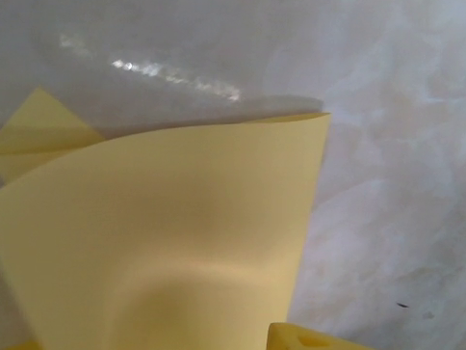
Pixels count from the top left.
Prompt: Which way should you move, and how far in each direction, so you point directly at the paper seen at (176, 236)? Give it in m.
Response: 0.004 metres to the left, then 0.025 metres up

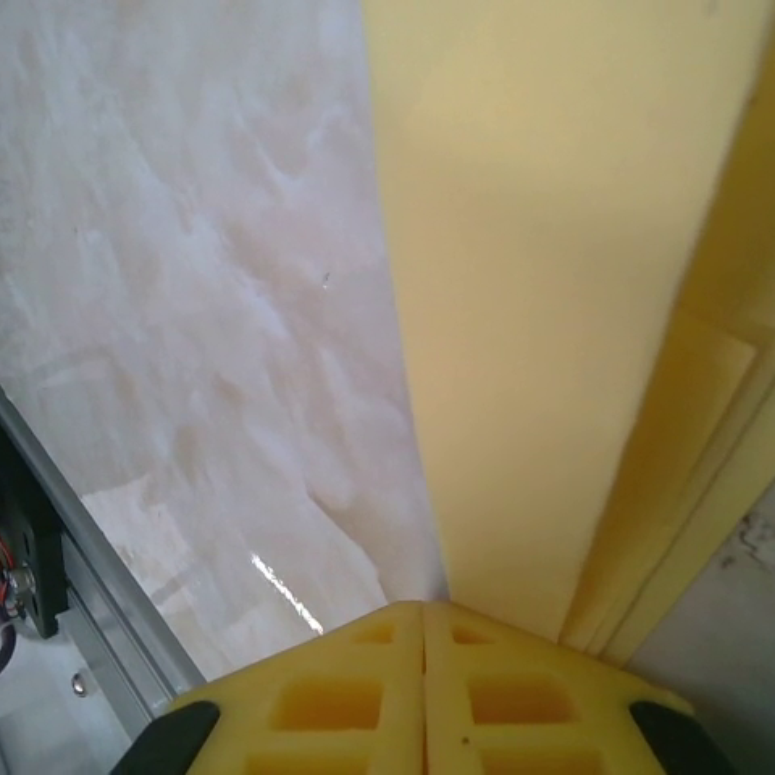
Prompt: Which way should you move, and how far in each direction, so you point directly at the paper plane seen at (556, 291)? Give it in m.
Response: 0.013 metres to the right, then 0.053 metres up

